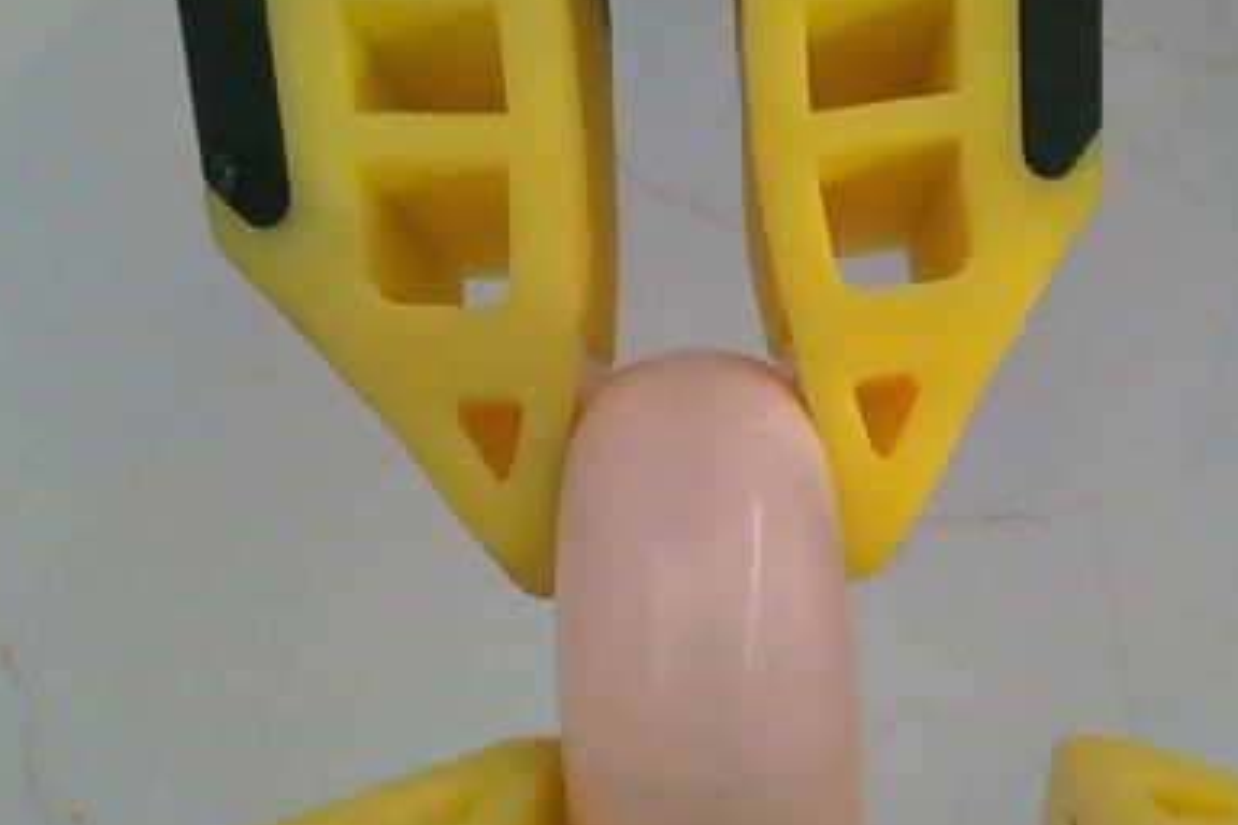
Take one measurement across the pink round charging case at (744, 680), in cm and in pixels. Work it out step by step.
Actual size: about 1.9 cm
Opposite edges: (557, 685), (857, 677)
Size in the image = sqrt((857 - 557)^2 + (685 - 677)^2) = 300 px
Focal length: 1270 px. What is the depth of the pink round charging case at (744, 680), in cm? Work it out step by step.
Depth = focal length * actual size / size in the image = 1270 * 1.9 / 300 = 8.0 cm
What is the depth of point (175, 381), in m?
0.42
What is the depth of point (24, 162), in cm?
51.6
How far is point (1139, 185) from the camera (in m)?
0.46
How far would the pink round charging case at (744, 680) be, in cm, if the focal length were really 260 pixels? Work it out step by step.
Depth = focal length * actual size / size in the image = 260 * 1.9 / 300 = 1.6 cm
